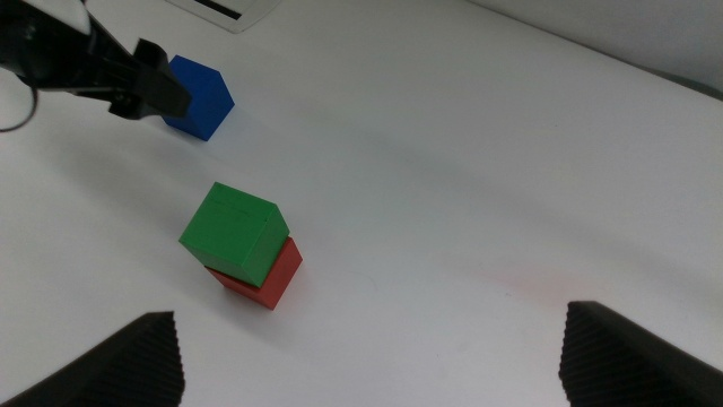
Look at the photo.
The forward distance from the fingertips along the approach axis to the red cube at x=279, y=278 is 25.2 cm.
The forward distance from the fingertips along the approach axis to the green cube at x=235, y=233 is 21.0 cm.
With respect to the fingers, the green cube at x=235, y=233 is located on the left.
With the gripper as reference, the red cube at x=279, y=278 sits to the left.
